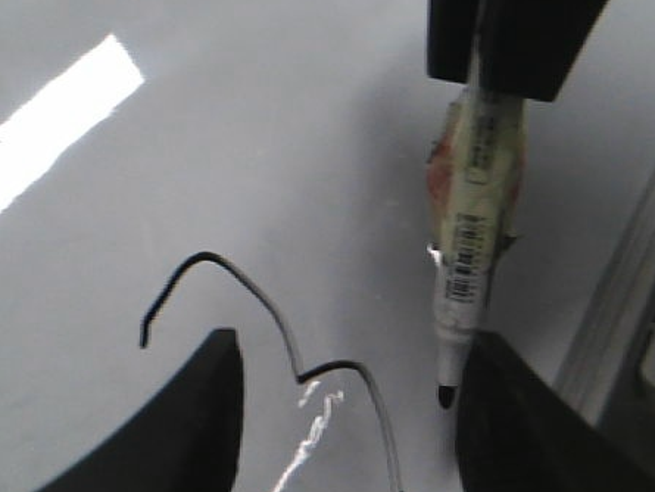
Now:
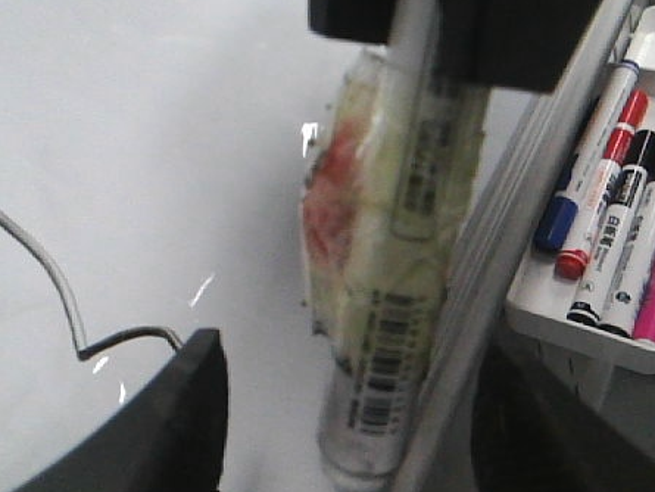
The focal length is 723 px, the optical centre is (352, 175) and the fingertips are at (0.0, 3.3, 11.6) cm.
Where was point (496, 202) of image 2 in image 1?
[621, 276]
